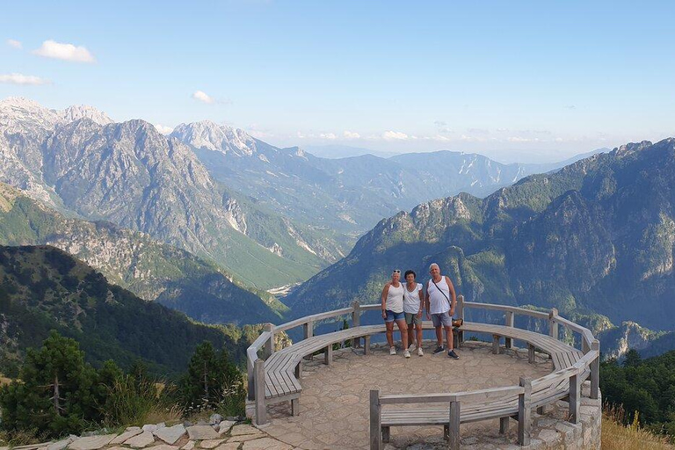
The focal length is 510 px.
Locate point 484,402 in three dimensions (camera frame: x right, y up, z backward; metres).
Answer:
(2.56, -3.09, -8.92)

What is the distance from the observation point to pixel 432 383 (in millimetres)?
11734

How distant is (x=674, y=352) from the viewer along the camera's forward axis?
54438 millimetres

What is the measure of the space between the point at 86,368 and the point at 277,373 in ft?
13.5

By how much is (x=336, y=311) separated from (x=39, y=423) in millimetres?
7160

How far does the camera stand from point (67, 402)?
10.2 meters

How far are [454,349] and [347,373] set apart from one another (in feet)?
12.1

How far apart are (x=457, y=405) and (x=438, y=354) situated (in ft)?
19.9

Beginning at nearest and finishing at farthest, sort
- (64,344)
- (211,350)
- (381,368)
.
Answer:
(64,344) < (381,368) < (211,350)

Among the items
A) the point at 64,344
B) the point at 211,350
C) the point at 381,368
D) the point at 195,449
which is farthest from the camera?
the point at 211,350

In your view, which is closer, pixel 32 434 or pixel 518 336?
pixel 32 434

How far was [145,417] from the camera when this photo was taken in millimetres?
10023

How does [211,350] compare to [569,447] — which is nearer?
[569,447]

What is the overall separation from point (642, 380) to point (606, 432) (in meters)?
30.9

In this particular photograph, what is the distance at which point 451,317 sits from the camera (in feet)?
43.9

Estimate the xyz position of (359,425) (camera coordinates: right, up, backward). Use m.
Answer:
(0.40, -3.69, -9.45)

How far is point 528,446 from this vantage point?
830 cm

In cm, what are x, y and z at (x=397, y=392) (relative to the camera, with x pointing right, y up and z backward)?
(132, -367, -1126)

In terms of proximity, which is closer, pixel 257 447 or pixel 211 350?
pixel 257 447

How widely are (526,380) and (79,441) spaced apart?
7.57m

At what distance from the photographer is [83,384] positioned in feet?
33.5

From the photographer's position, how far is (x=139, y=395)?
11.2 meters

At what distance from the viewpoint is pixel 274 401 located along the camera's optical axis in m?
9.45
